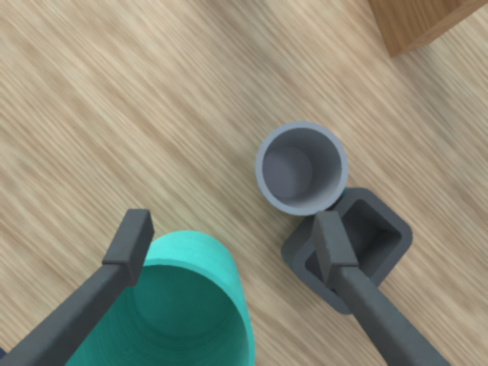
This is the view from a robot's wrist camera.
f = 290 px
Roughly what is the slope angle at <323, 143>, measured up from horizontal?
around 85°
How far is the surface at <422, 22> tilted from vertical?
around 0°
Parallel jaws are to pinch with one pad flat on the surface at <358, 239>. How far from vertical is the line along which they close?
around 0°
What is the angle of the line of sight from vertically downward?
around 5°
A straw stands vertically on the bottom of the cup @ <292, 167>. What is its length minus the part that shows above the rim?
around 1.8 inches
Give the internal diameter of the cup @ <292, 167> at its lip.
around 2.2 inches
